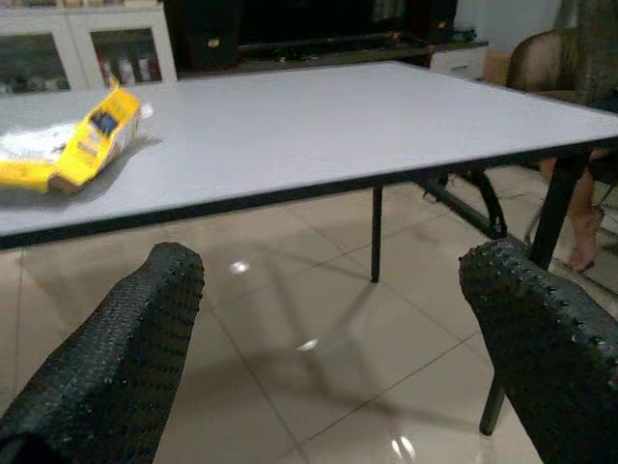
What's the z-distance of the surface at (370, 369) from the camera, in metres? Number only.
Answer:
1.015
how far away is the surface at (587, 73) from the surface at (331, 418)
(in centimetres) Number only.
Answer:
129.0
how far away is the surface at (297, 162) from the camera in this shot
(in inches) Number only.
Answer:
17.2
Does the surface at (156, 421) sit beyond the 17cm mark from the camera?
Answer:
no
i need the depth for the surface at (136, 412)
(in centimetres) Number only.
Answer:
6.5
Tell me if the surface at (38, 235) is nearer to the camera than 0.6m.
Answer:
yes
